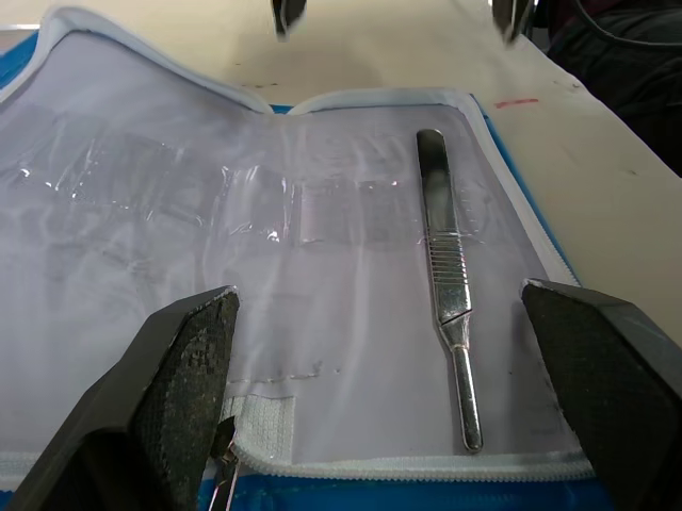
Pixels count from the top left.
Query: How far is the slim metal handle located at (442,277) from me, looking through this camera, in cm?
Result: 10.5 cm
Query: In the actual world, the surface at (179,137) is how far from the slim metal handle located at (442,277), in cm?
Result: 10.0 cm
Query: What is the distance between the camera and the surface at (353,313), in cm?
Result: 10.0 cm
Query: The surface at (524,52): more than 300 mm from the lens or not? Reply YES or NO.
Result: NO
